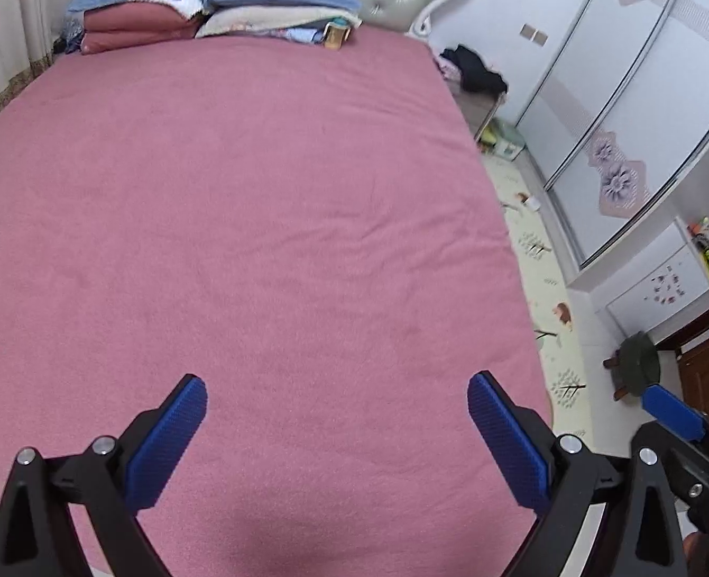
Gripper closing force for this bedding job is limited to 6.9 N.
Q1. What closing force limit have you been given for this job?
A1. 6.9 N

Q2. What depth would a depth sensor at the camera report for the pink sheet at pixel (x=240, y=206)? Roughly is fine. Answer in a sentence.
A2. The pink sheet at pixel (x=240, y=206) has a depth from the camera of 555 mm.

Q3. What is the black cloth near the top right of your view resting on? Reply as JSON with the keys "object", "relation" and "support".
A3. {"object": "black cloth", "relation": "on", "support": "bedside table"}

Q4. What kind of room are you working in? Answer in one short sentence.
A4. It looks like a bedroom.

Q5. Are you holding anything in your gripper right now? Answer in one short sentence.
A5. No, the gripper is open and empty.

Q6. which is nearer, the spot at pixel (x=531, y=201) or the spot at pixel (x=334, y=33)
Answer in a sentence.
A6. For the spot at pixel (x=531, y=201) versus the spot at pixel (x=334, y=33), closer to the camera is the spot at pixel (x=334, y=33).

